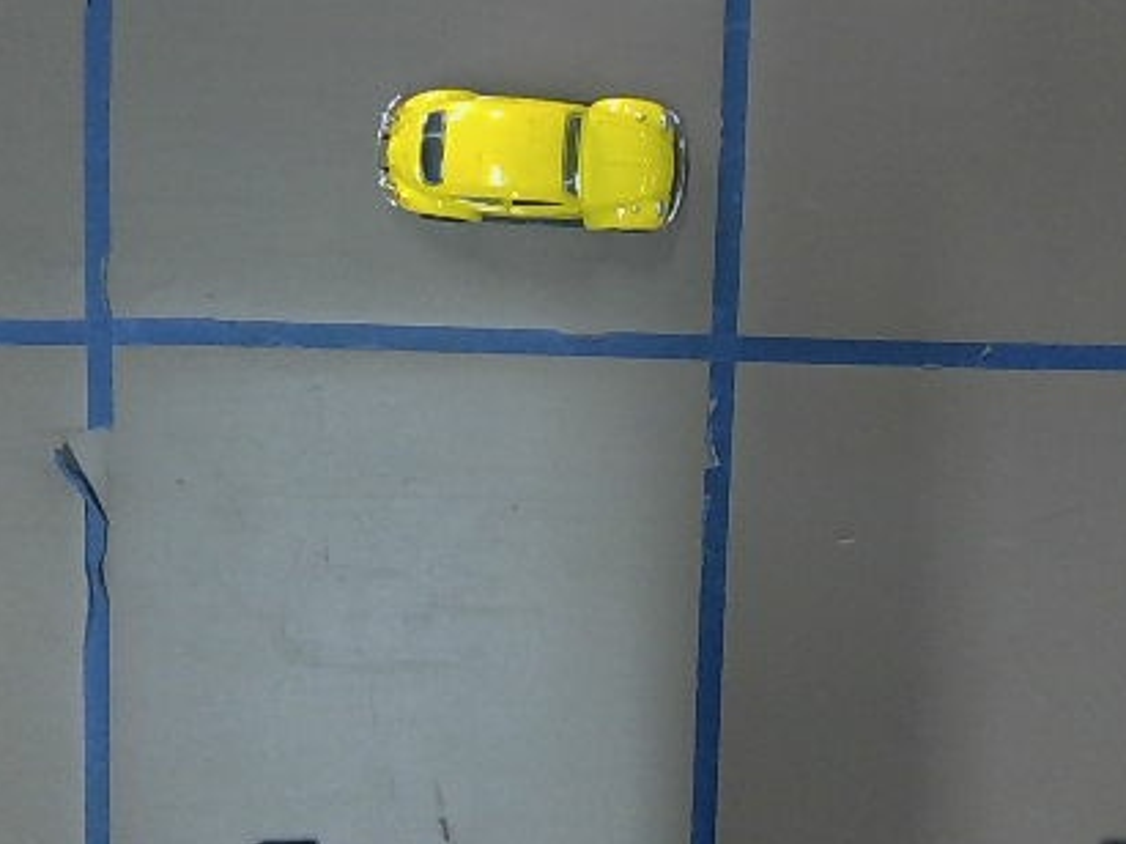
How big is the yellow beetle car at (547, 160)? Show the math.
Real span ≈ 11.4 cm
Edge pixels: (378, 153), (687, 167)
Apparent span = √((687 - 378)² + (167 - 153)²) = 309 px
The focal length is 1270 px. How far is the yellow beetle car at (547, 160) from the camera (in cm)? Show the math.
Distance = focal length × real span / apparent span = 1270 × 11.4 / 309 = 46.9 cm
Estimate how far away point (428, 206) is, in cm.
46.3
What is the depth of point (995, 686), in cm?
50.0
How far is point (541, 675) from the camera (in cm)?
50.0
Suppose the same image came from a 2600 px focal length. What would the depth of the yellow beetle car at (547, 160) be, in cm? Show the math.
Distance = focal length × real span / apparent span = 2600 × 11.4 / 309 = 95.9 cm
